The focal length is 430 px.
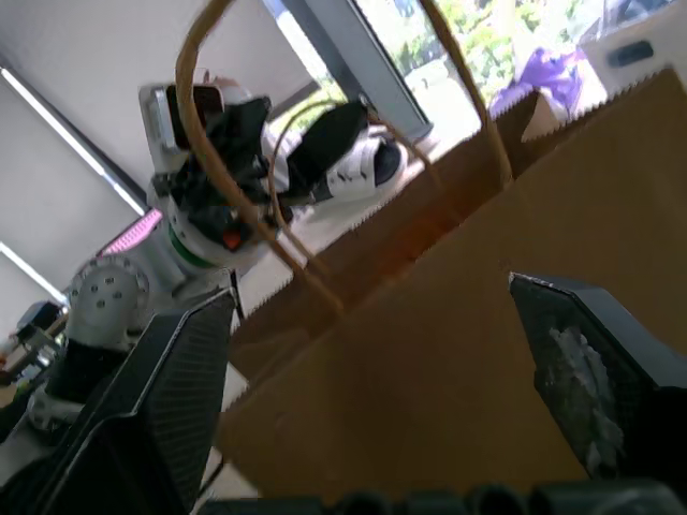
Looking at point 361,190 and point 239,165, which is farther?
point 361,190

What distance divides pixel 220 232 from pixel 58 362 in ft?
0.502

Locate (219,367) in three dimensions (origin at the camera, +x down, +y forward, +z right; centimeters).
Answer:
(2.4, 9.3, -2.6)

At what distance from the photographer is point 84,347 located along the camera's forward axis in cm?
29.0

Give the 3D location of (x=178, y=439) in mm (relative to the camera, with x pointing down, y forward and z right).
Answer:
(30, 69, -26)

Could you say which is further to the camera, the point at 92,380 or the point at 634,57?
the point at 634,57

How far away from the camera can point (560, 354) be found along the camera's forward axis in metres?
0.081

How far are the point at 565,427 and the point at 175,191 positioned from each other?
23.9cm

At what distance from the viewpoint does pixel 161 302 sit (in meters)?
0.300

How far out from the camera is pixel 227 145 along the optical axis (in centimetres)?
24.2

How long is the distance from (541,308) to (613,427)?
0.028 metres

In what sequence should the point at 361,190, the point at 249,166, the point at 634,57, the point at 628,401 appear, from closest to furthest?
the point at 628,401, the point at 249,166, the point at 634,57, the point at 361,190

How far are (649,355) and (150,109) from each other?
255mm

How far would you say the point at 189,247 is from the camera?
0.278 meters

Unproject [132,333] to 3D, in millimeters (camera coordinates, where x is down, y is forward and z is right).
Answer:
(54, 298, -145)

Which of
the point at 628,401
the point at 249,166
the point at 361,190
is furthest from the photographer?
the point at 361,190

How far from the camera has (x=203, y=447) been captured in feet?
0.262

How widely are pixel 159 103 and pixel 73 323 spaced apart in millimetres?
165

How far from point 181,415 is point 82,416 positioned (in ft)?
0.049

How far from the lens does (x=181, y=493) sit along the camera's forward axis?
6.9 centimetres

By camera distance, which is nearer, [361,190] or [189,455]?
[189,455]

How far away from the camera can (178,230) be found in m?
0.275

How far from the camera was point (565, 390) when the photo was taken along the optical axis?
0.079 metres
